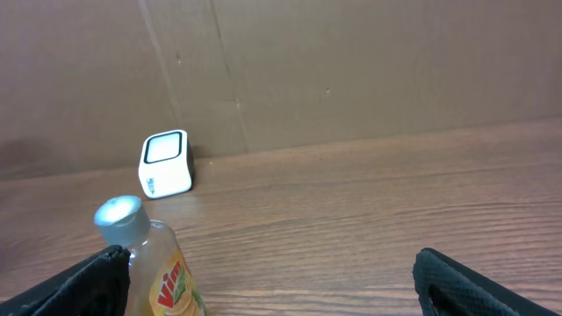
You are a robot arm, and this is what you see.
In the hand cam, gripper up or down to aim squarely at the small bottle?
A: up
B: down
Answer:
B
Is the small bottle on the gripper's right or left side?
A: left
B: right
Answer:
A
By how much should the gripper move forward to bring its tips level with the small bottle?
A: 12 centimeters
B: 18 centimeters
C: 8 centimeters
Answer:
C
